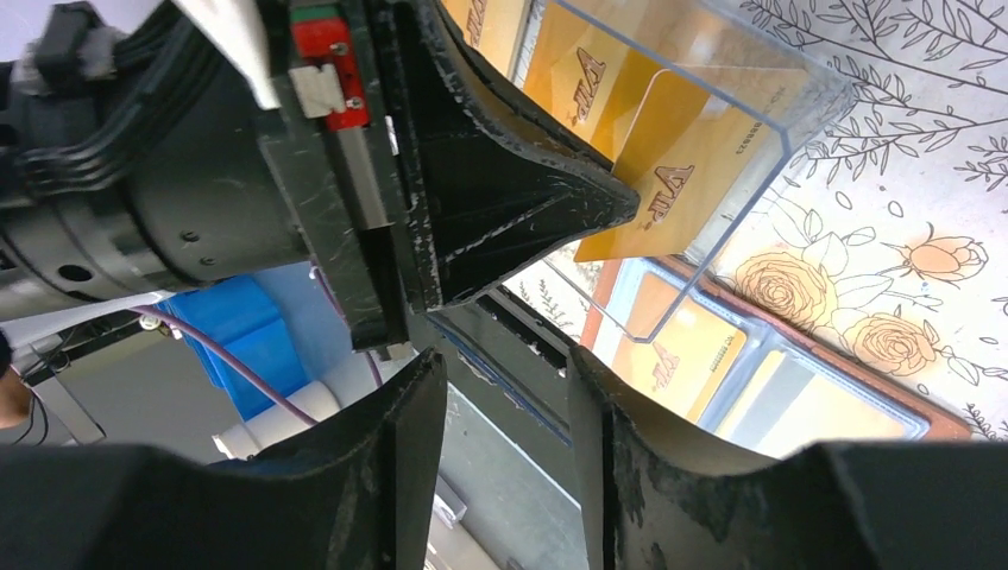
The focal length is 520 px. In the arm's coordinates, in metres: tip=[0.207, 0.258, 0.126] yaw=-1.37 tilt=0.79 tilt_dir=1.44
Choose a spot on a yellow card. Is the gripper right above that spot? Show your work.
Yellow card: at (673, 368)
Spot straight below the gripper: (683, 225)
Gap right in the image ≈ 0.007 m
Gap up in the image ≈ -0.085 m
Image right, in the arm's axes = (cos(yaw), sin(yaw)) = (cos(-1.37), sin(-1.37)) = (0.199, -0.980)
Image up, in the arm's axes = (-sin(yaw), cos(yaw)) = (0.980, 0.199)
Move = gap right × image right + gap up × image up = 0.007 × (0.199, -0.980) + (-0.085) × (0.980, 0.199) = (-0.082, -0.024) m
Goal = tip + move = (0.207, 0.258) + (-0.082, -0.024) = (0.125, 0.234) m
Length of the move = √((-0.082)² + (-0.024)²) = 0.085 m
Lined up (within 0.02 m)? 0.085 ≥ 0.02, so no
